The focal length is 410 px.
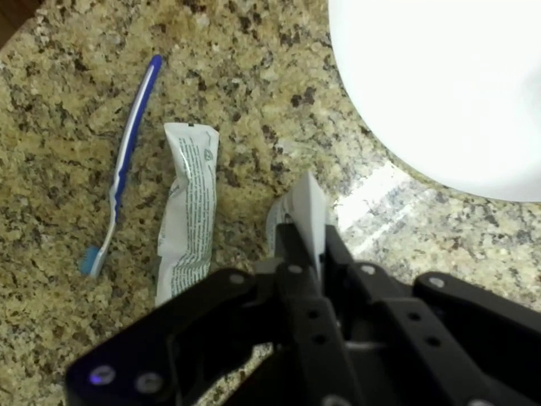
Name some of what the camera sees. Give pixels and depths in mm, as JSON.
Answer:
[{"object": "toothbrush", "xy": [129, 146], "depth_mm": 321}, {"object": "sink basin", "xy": [428, 113], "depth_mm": 322}, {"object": "squeeze bottle", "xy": [309, 197], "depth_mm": 161}, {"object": "flattened tube", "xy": [189, 214], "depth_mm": 301}]

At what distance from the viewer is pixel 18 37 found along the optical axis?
329mm

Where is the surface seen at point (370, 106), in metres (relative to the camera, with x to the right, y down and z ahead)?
(0.075, -0.073, 0.322)

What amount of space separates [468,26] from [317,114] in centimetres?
12.5

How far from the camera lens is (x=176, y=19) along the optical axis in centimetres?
32.2

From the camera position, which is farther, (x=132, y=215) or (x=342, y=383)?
(x=132, y=215)

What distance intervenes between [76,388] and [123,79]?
298 mm

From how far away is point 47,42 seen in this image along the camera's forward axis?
32.8 cm

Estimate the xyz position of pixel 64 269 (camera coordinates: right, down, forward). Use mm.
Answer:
(-176, 57, 340)

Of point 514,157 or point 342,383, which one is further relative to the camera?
point 514,157

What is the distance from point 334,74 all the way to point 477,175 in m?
0.131

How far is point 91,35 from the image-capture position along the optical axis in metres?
0.326

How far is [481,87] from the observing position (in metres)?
0.320

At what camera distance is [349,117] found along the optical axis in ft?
1.059

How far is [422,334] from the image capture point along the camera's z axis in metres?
0.094

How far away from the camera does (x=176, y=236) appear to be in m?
0.314

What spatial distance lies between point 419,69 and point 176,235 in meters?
0.222
